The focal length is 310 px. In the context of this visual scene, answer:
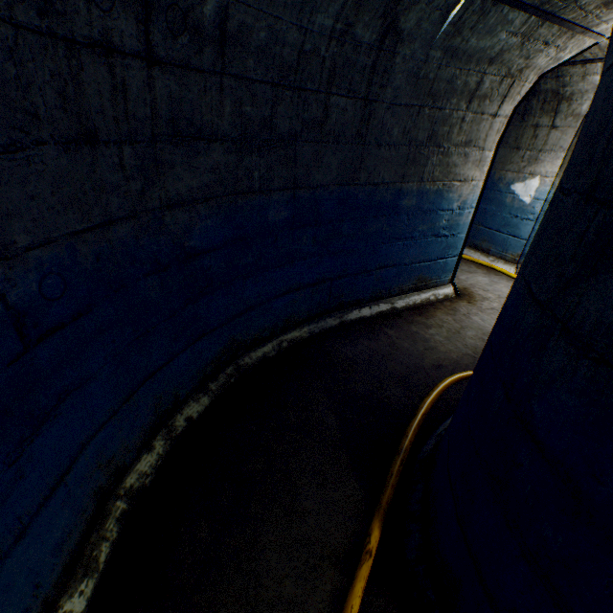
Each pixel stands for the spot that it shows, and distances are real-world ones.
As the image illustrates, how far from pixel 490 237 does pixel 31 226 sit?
254 inches

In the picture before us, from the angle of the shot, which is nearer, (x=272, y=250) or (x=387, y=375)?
(x=272, y=250)

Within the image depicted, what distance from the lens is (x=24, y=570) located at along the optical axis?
1.20 metres

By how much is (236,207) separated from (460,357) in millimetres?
2746

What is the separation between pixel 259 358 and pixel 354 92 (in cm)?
245

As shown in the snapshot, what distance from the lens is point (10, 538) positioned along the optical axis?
1133 mm

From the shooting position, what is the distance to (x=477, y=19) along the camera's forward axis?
240cm

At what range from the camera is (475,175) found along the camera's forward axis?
3.68 metres

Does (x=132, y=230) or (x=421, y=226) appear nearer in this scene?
(x=132, y=230)

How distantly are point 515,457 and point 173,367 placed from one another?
1979 millimetres

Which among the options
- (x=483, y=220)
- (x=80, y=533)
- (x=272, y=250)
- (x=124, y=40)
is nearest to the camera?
(x=124, y=40)

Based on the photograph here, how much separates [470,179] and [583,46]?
1438 mm

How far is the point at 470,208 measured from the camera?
12.9 feet

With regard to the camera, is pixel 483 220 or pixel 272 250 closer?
pixel 272 250

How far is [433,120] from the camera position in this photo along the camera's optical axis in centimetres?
301

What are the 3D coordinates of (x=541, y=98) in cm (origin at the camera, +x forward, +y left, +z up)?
(454, -348, 309)

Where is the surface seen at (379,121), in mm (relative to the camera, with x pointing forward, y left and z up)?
(2736, -654, 1655)

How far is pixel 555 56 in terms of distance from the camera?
303 centimetres

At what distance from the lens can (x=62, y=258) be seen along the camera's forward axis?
4.11 ft

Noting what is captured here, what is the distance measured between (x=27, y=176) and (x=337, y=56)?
2130 millimetres

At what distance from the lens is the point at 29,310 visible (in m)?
1.15

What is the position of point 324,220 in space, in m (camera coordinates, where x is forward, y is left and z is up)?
(2.91, -0.17, 0.81)

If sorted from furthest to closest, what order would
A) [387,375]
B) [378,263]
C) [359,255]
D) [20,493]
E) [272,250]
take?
[378,263]
[359,255]
[387,375]
[272,250]
[20,493]
